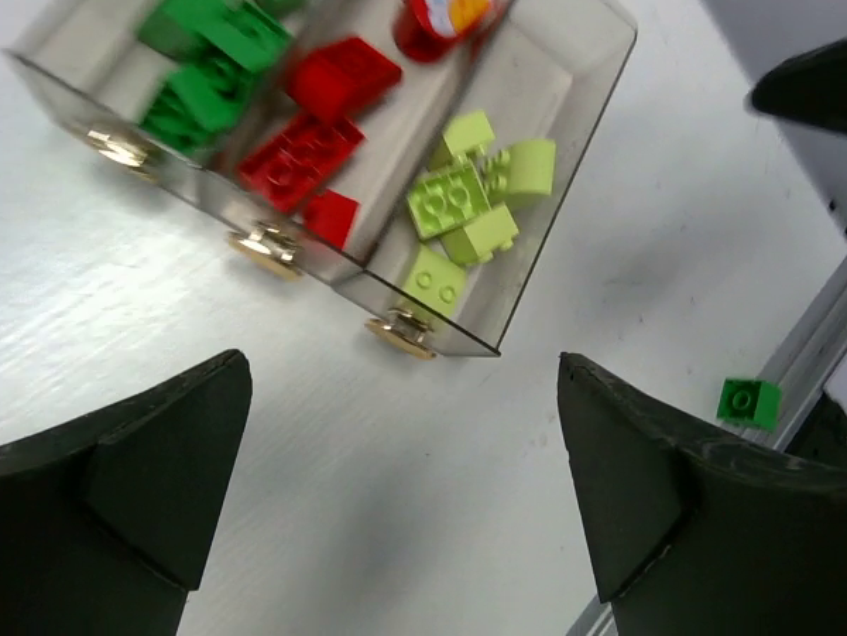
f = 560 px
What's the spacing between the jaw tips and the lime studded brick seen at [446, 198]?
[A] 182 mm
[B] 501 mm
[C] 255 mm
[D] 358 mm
[A] 182 mm
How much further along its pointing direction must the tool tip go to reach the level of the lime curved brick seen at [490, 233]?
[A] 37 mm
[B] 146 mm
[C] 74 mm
[B] 146 mm
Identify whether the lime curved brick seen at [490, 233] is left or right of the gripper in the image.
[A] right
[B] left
[A] right
